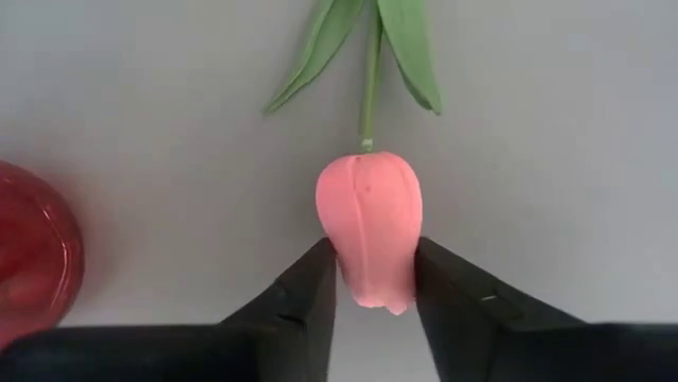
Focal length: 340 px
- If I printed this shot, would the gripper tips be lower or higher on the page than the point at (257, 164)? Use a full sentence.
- The gripper tips are lower in the shot.
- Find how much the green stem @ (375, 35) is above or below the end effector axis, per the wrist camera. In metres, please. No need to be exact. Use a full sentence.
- Viewed through the wrist-mounted camera, the green stem @ (375, 35) is displaced vertically from the gripper's boresight by 0.06m up.
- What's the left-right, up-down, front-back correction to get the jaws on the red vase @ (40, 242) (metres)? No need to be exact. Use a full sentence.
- Relative to the jaws and in their own frame, the red vase @ (40, 242) is 0.10m left, 0.01m up and 0.01m back.
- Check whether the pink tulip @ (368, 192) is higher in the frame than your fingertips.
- Yes.
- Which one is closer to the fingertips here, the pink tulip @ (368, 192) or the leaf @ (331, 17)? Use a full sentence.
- Between the pink tulip @ (368, 192) and the leaf @ (331, 17), my fingertips are closest to the pink tulip.
